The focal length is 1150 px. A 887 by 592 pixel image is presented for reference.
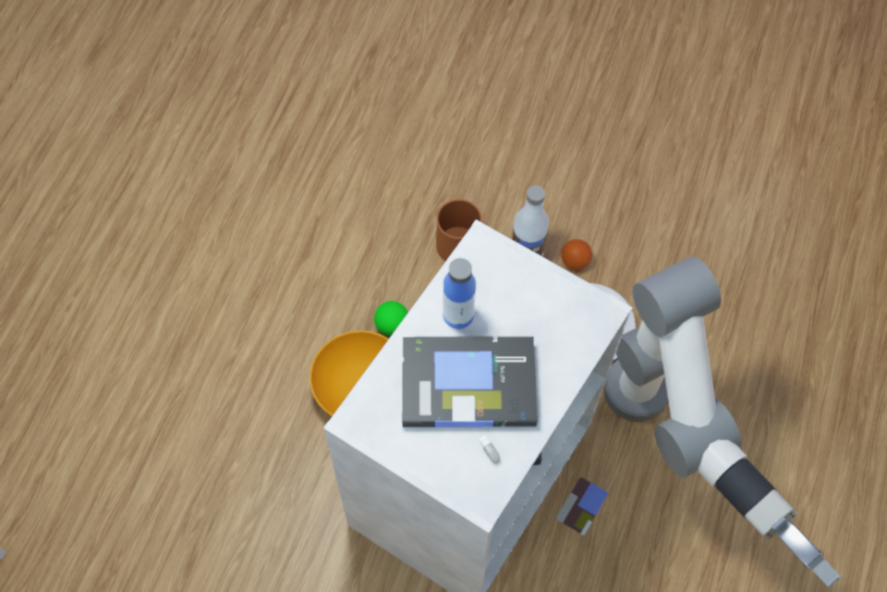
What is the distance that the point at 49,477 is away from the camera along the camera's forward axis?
6.386 feet

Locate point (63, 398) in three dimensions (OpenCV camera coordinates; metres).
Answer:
(-0.662, 0.178, 2.010)

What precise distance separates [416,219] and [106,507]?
75.4 centimetres

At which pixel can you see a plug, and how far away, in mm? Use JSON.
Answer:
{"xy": [490, 450], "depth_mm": 1471}

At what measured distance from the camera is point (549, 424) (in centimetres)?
149.8

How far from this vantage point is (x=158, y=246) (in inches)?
84.44

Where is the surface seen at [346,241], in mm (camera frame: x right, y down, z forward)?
(-180, -101, 2153)

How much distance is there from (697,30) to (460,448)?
126.7 cm

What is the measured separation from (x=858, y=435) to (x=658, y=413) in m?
0.350

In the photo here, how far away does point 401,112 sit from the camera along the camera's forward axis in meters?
2.283

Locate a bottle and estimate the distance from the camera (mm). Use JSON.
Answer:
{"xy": [458, 294], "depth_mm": 1468}

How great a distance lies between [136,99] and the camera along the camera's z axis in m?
2.291

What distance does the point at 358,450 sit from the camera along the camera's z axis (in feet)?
4.864

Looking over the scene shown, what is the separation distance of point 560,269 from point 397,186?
0.681 m

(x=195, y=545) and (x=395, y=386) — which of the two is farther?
(x=195, y=545)

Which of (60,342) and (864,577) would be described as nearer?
(864,577)

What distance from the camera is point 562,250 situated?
2.109m

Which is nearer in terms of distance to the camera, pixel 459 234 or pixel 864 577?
pixel 864 577

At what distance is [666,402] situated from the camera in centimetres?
198.3
